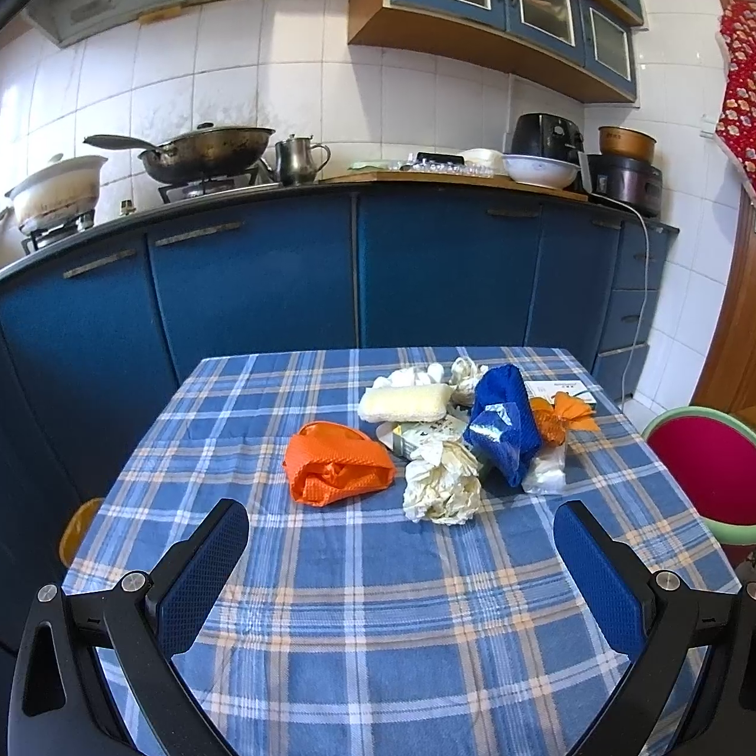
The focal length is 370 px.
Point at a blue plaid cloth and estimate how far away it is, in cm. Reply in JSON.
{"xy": [354, 613], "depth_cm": 20.3}
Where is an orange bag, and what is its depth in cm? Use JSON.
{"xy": [337, 463], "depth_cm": 27.6}
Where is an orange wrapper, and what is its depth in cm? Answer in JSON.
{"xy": [560, 416], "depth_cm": 29.7}
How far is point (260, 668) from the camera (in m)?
0.162
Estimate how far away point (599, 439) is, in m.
0.345
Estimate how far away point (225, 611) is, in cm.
19.3
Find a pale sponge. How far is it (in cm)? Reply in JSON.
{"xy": [407, 402], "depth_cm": 32.1}
